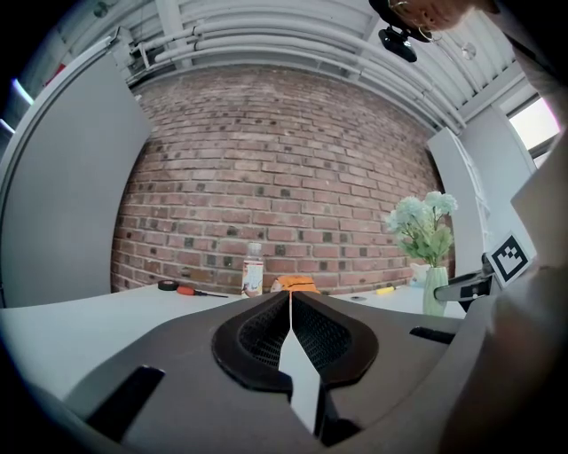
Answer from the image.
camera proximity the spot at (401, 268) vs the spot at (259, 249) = the spot at (259, 249)
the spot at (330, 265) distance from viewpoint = 0.511 meters
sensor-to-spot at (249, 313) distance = 0.068 meters
